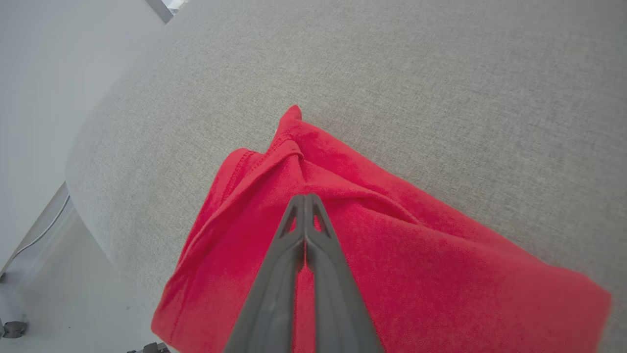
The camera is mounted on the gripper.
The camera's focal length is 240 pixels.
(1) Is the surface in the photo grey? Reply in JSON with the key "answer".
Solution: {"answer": "yes"}
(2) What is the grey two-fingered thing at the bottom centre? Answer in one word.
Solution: Gripper
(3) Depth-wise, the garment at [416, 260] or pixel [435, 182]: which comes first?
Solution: The garment at [416, 260]
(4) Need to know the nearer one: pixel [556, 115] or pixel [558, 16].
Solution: Pixel [556, 115]
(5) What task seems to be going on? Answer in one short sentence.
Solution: A gripper seems to be handling a piece of red fabric on a grey surface.
